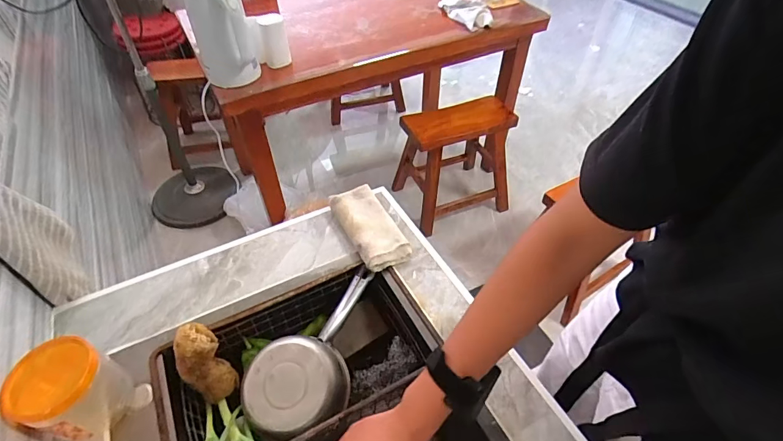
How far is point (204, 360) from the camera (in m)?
0.59
